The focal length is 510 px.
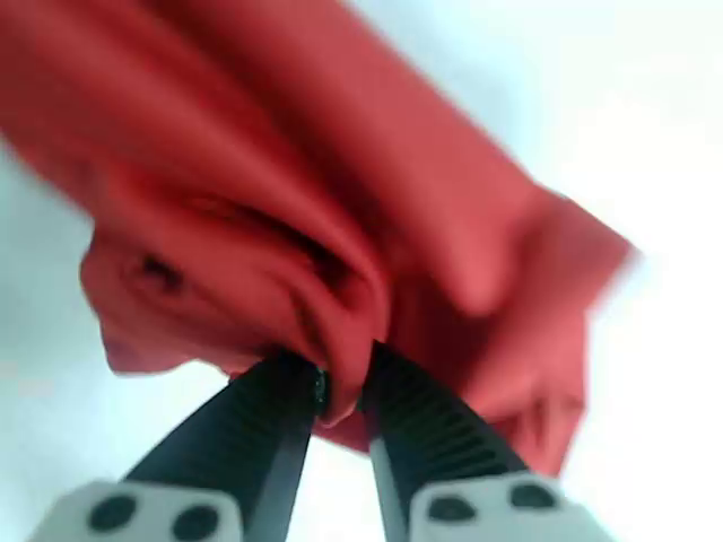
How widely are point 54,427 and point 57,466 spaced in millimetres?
18

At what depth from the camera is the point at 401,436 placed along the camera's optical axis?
9.6cm

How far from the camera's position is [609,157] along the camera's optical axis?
0.579 ft

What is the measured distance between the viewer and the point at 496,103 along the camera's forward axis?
170 mm

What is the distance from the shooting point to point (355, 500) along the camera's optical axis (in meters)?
0.211

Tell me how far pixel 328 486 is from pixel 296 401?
0.394ft

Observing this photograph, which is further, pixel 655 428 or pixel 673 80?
pixel 655 428

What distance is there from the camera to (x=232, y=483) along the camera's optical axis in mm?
80

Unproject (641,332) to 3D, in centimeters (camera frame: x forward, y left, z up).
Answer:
(19.6, -10.9, -2.6)

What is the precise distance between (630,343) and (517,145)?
9.0 cm

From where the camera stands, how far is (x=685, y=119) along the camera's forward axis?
0.572ft

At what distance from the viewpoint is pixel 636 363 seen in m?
0.199

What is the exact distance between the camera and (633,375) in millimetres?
201

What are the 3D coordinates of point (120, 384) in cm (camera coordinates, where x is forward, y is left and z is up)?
(19.2, 8.8, -4.5)

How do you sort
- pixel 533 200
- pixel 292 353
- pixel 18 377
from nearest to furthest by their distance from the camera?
pixel 292 353, pixel 533 200, pixel 18 377

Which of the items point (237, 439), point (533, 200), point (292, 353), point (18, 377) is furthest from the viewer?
point (18, 377)

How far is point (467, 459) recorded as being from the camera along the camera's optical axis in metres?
0.088

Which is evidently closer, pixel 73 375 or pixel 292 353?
pixel 292 353

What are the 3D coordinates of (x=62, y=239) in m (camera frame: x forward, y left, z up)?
(0.176, 0.100, 0.008)

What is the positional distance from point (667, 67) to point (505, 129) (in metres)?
0.056

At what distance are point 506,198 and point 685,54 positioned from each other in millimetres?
82

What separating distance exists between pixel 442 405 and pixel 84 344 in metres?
0.142

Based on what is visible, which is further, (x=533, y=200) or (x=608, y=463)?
(x=608, y=463)
